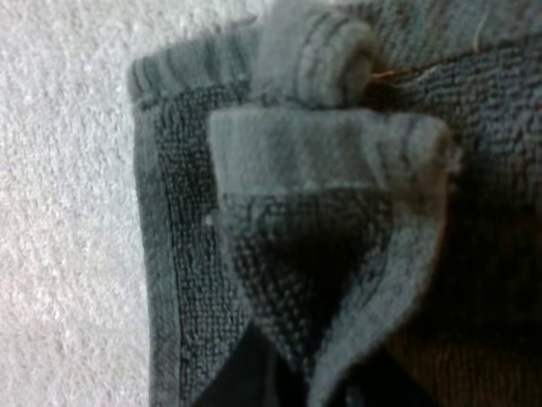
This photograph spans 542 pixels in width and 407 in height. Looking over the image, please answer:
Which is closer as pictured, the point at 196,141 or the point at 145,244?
the point at 196,141

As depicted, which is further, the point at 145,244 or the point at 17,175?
the point at 17,175

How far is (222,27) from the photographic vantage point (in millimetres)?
149

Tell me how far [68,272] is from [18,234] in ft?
0.090

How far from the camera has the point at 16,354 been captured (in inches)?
8.94

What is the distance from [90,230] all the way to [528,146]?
147mm

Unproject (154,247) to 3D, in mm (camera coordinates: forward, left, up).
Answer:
(154, 37, -11)

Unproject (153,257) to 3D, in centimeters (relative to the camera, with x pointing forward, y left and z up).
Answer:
(15.6, 3.7, -1.4)

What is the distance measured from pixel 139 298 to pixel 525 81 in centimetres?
14.3

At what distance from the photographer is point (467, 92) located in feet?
0.356

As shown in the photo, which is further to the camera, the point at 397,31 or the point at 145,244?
the point at 145,244

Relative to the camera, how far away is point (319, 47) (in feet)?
0.336

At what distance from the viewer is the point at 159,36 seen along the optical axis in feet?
0.520

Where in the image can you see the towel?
[321,161]

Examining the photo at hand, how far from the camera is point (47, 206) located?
0.196m

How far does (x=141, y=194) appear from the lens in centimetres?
15.2

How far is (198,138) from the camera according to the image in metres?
0.133

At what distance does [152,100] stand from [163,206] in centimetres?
2.9
